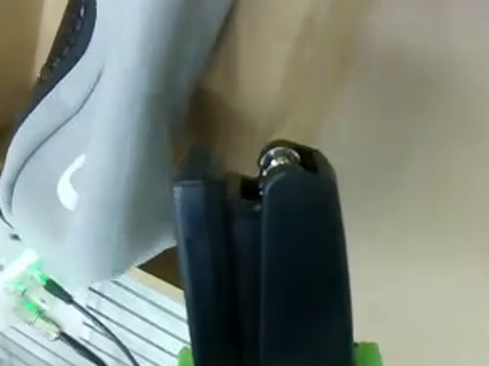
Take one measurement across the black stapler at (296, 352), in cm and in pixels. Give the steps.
Physical size: about 3.4 cm
Opposite edges: (196, 363), (352, 347)
Apparent size = sqrt((352 - 196)^2 + (363 - 347)^2) = 157 px
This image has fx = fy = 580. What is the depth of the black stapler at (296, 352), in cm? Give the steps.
Depth = focal length * physical size / apparent size = 580 * 3.4 / 157 = 12.6 cm
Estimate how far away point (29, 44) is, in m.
0.33
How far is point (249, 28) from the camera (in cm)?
21.8
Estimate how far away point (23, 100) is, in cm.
35.3
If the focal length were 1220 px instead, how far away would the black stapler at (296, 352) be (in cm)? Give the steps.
Depth = focal length * physical size / apparent size = 1220 * 3.4 / 157 = 26.4 cm
